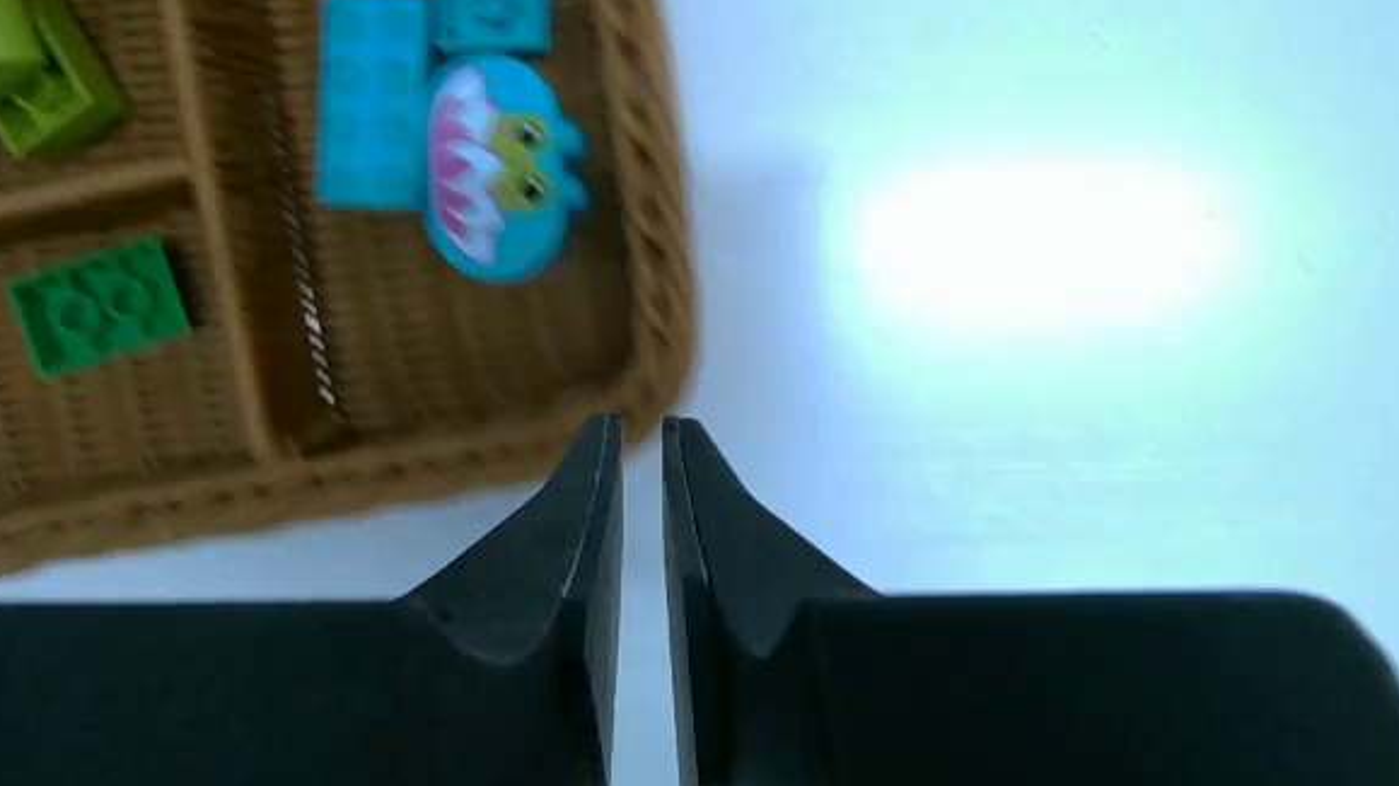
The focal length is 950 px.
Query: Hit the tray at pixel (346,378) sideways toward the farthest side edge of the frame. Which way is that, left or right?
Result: right
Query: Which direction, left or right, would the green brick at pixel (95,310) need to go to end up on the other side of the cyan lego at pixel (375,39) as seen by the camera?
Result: right
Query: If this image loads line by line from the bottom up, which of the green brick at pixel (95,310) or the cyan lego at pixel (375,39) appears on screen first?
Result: the green brick
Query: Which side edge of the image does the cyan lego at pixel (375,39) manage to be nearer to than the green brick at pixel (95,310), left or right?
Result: right
